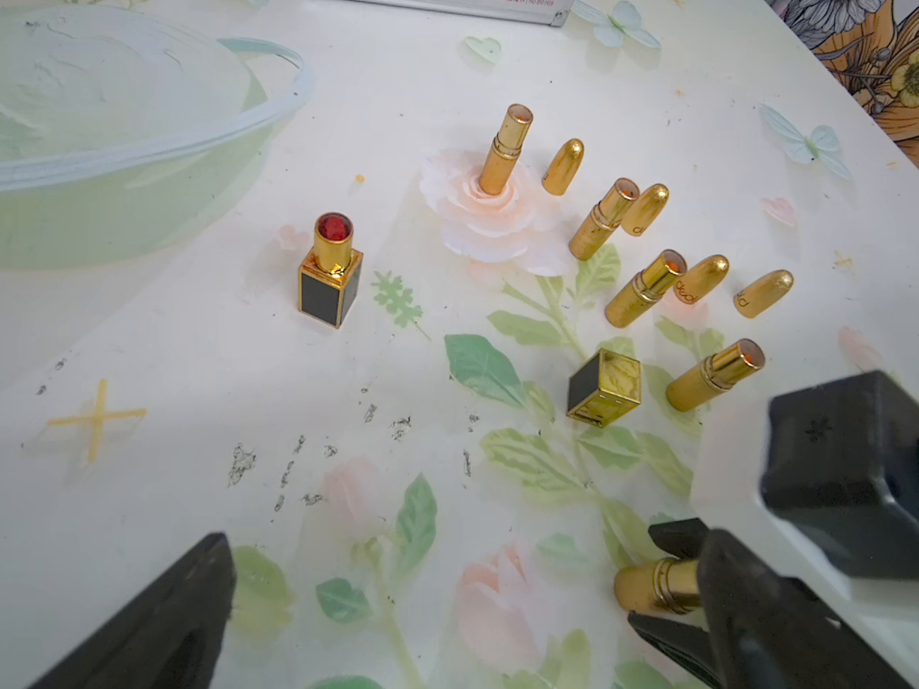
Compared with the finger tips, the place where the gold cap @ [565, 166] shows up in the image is higher.
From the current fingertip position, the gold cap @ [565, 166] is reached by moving 3 inches right, 0 inches up and 11 inches forward.
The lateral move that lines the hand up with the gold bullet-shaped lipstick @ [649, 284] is 4 inches right.
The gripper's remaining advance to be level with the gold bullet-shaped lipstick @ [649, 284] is 7 inches.
